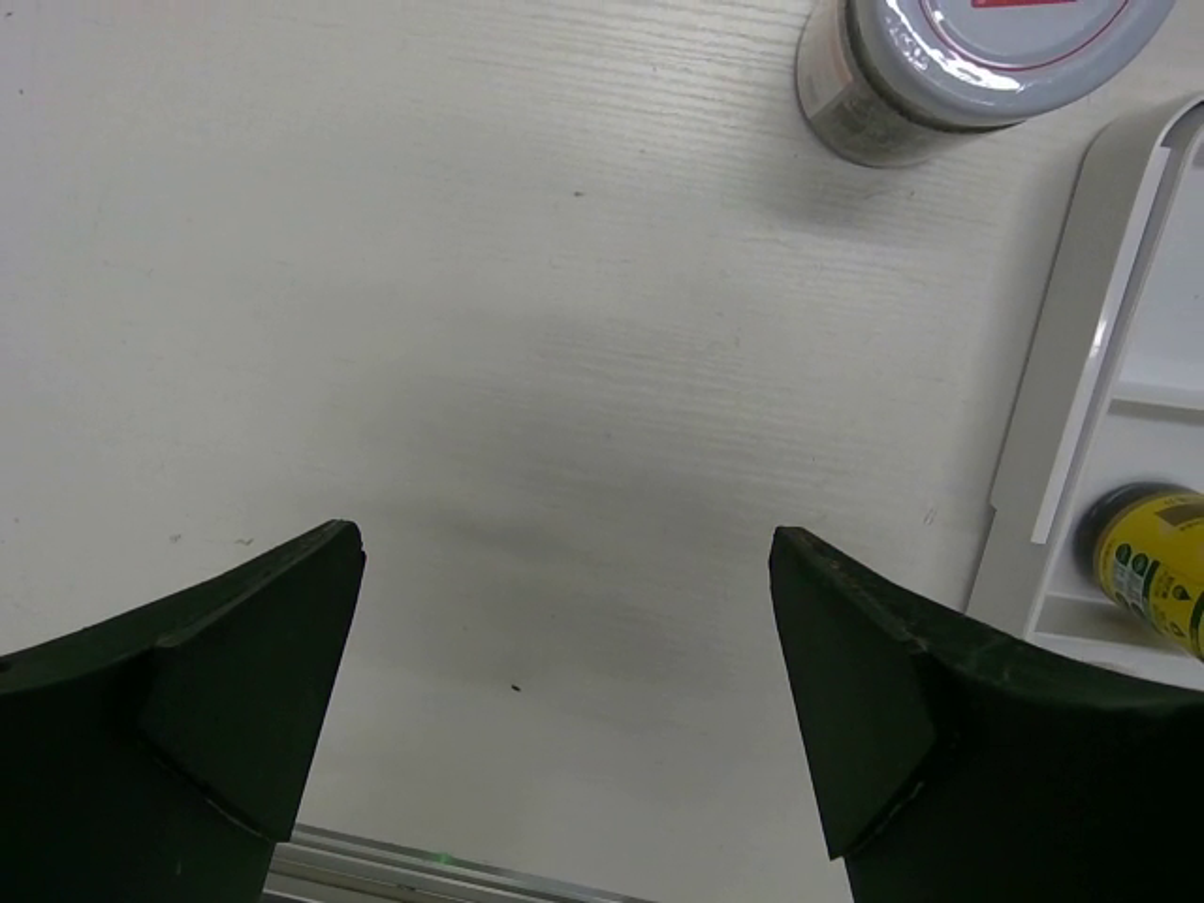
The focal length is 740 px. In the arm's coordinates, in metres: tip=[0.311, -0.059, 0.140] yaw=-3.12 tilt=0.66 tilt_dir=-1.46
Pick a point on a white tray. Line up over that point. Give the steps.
White tray: pixel (1142, 290)
Spot straight below the gripper: (602, 425)
Offset right in the picture: about 0.152 m
Offset up in the picture: about 0.049 m
Picture right, in the arm's axes = (cos(yaw), sin(yaw)) = (cos(-3.12), sin(-3.12)) = (-1.000, -0.022)
Picture up, in the arm's axes = (-sin(yaw), cos(yaw)) = (0.022, -1.000)
Move = offset right * picture right + offset up * picture up = 0.152 * (-1.000, -0.022) + 0.049 * (0.022, -1.000) = (-0.151, -0.052) m
Target = tip + move = (0.311, -0.059) + (-0.151, -0.052) = (0.160, -0.111) m
Length of the move = sqrt((-0.151)^2 + (-0.052)^2) = 0.160 m
Already lined up (within 0.02 m)? 0.160 >= 0.02, so no
